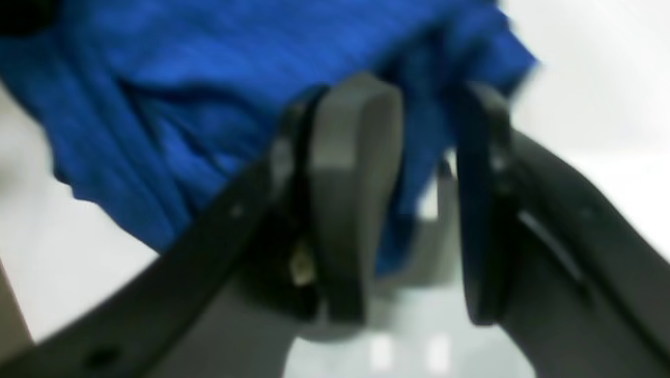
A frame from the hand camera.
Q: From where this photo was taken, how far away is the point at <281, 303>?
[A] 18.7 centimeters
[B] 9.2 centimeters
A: B
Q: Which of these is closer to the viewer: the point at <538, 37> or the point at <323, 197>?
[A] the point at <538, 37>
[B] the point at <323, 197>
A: B
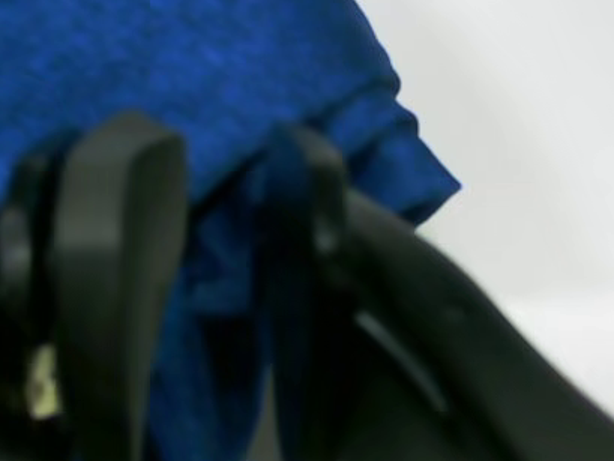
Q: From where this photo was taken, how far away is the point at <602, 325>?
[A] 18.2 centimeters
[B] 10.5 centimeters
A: A
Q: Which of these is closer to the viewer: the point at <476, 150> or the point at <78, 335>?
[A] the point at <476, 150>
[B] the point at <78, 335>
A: B
